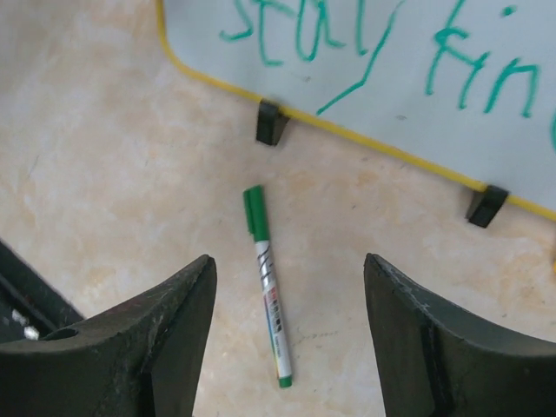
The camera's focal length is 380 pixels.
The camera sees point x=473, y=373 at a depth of 5.7cm.
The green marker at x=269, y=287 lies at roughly 26.1cm from the camera.
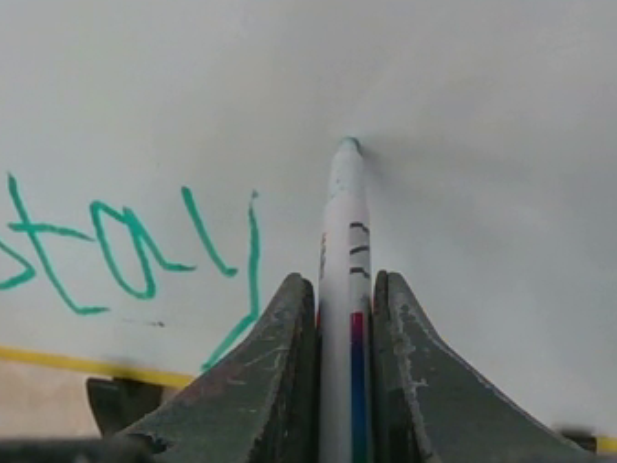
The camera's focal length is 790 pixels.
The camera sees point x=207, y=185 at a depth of 23.0cm.
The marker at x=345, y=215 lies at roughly 17.0cm from the camera.
